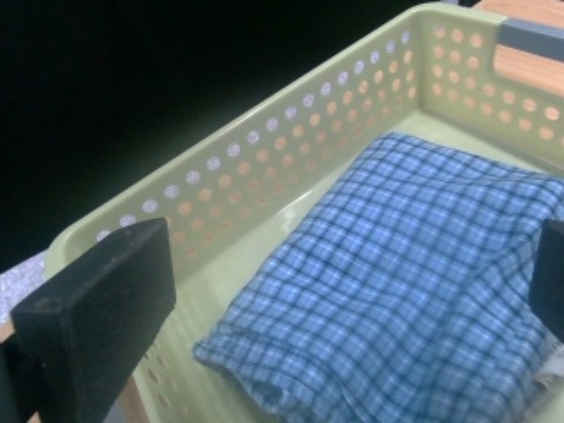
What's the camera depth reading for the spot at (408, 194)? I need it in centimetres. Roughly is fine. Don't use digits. Twenty centimetres
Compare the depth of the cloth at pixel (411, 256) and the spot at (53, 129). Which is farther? The spot at (53, 129)
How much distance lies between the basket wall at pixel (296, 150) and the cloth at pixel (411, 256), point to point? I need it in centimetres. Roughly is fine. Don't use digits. Eleven centimetres
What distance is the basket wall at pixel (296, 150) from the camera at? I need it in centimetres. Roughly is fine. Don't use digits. Twenty-seven centimetres
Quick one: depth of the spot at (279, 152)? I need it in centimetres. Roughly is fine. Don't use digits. Twenty-six centimetres
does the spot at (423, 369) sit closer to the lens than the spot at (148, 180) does Yes
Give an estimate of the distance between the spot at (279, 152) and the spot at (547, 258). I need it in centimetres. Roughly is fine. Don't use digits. Nineteen centimetres
